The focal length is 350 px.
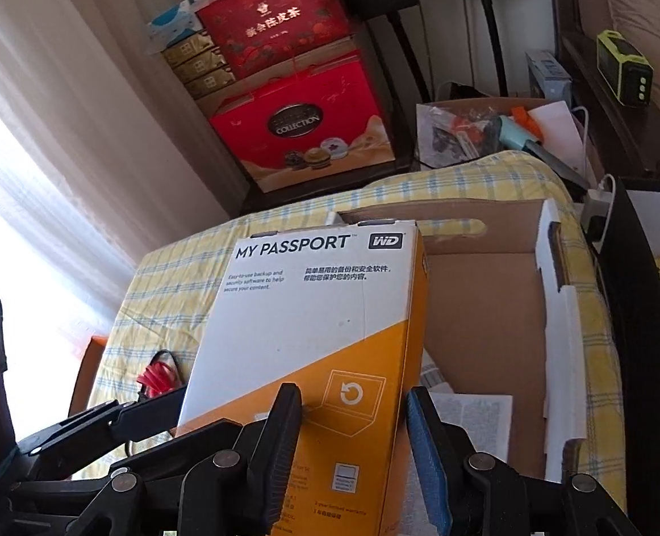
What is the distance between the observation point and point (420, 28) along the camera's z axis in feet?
2.209

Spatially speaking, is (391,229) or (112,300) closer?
(391,229)

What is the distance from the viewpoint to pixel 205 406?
0.140m

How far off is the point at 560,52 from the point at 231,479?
3.631 ft

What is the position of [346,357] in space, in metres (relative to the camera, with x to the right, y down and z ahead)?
(0.006, 0.034, 0.129)

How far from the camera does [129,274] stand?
1.932ft

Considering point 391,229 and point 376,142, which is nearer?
point 391,229

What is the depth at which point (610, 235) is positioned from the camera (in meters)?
0.266

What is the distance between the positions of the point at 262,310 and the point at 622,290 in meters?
0.308

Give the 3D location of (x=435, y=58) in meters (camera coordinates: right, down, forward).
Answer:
(0.293, -0.618, 0.853)

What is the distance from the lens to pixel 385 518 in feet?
0.319

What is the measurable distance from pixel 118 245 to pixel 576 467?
654 millimetres

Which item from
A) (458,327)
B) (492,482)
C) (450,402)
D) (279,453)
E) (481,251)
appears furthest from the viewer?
(481,251)

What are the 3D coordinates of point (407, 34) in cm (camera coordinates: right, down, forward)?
(17.8, -58.2, 71.0)

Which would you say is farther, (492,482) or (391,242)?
(391,242)

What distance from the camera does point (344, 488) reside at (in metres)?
0.103

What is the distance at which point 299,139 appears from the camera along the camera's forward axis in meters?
0.697

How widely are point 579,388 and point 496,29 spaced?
926 mm

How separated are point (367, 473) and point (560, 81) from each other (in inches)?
35.18

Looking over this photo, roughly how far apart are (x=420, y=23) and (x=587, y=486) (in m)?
0.893

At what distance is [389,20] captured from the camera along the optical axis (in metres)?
0.671

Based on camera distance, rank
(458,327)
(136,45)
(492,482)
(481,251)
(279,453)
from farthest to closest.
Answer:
(136,45), (481,251), (458,327), (279,453), (492,482)

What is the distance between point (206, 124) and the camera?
0.755m
